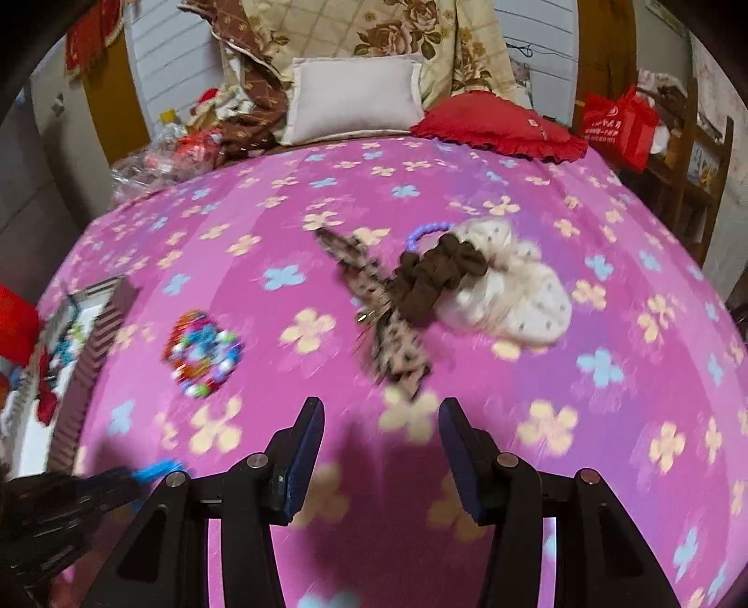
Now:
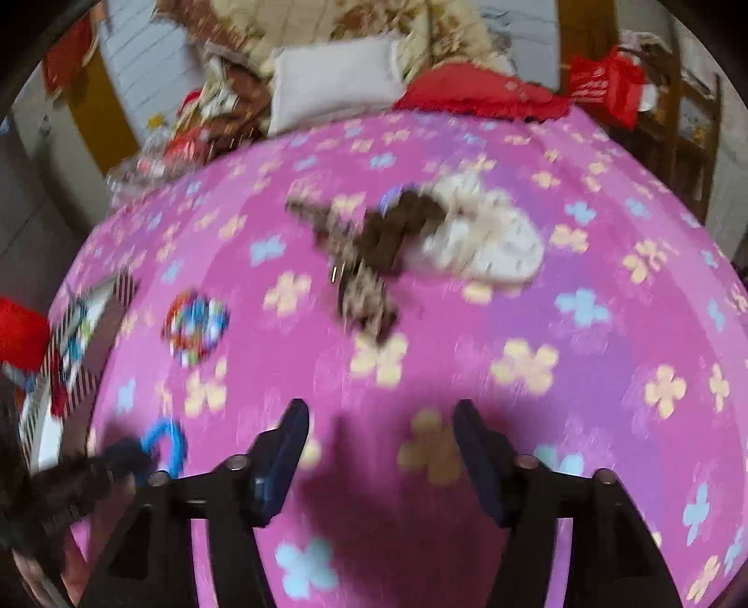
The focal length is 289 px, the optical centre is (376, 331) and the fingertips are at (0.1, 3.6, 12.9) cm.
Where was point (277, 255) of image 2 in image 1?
[296, 285]
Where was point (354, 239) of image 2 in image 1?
[386, 284]
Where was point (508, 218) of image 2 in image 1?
[540, 274]
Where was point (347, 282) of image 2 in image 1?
[378, 330]
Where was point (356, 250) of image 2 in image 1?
[388, 297]
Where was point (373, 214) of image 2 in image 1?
[409, 261]
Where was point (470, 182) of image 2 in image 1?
[502, 232]
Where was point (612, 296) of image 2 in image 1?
[626, 356]
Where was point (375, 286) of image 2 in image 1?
[412, 341]
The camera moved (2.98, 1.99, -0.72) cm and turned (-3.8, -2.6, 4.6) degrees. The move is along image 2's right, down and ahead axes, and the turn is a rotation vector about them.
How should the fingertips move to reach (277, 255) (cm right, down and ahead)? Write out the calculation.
In image 1: (296, 285)
Lens distortion: too large to triangulate
Depth ~ 25.5 cm
Right of the camera ~ -9.4 cm
Down from the camera ~ -7.2 cm
From the fingertips = (right, down, depth) - fingertips = (-9.4, -7.2, 25.5) - (0.1, 3.6, 12.9) = (-9.5, -10.8, 12.6) cm
Would closing now pinch that exact spot? no
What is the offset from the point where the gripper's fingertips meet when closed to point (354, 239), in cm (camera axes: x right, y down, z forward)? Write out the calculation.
In image 1: (386, 284)
Lens distortion: small
Without the rotation = (386, 284) rotated by (3.8, 2.6, -4.6) degrees = (395, 263)
Parallax in x = 395 - 354 = 41 px
Pixels from centre = 395 - 376 = 19 px
Depth = (focal length * move right - pixels from centre * move ahead) / parallax = (289 * 2.98 - 19 * (-0.72)) / 41 = (861.22 - (-13.68)) / 41 = 874.9 / 41 = 21.3 cm
Right of the camera ~ -1.7 cm
Down from the camera ~ -7.1 cm
From the fingertips = (right, down, depth) - fingertips = (-1.7, -7.1, 21.3) - (0.1, 3.6, 12.9) = (-1.8, -10.7, 8.4) cm
Would closing now pinch that exact spot? no
